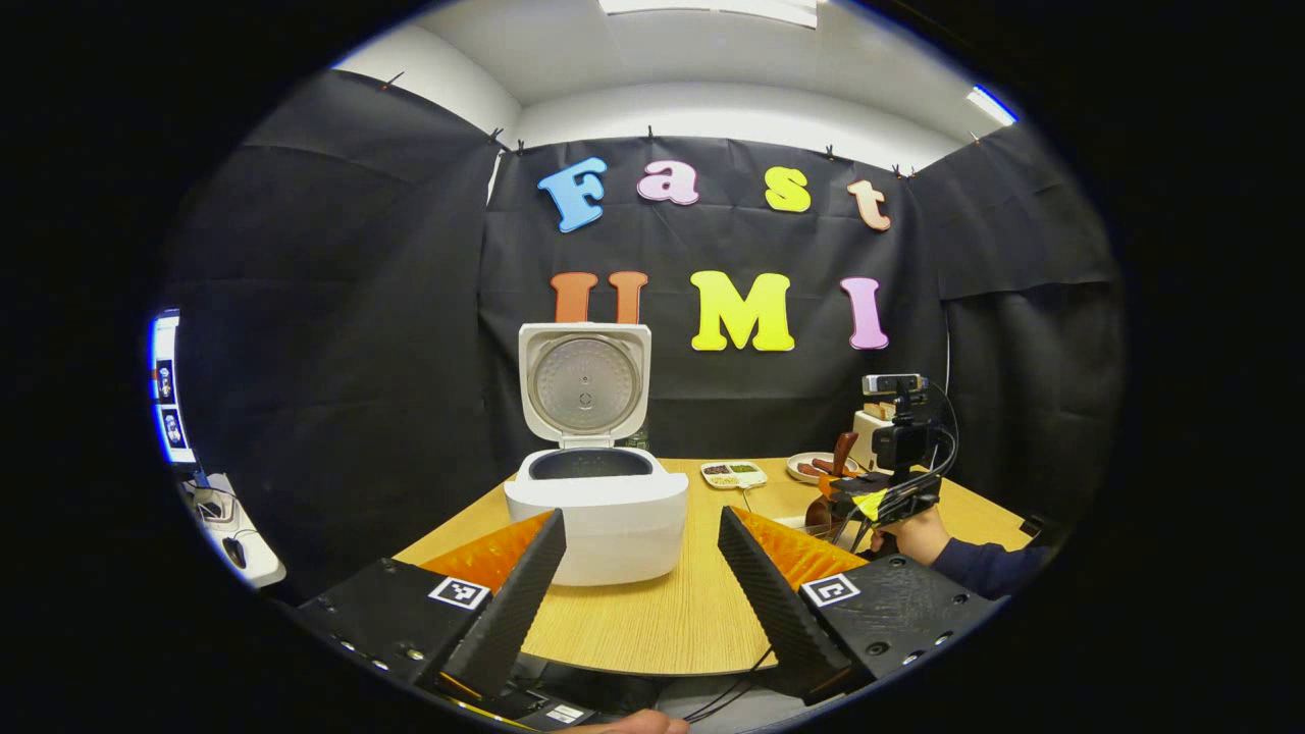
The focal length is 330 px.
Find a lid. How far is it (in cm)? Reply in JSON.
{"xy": [582, 360], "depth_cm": 53.3}
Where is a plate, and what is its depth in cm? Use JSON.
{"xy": [813, 455], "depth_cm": 80.1}
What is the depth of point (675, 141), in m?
0.923
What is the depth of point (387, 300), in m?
0.625
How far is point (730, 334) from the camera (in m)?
0.960
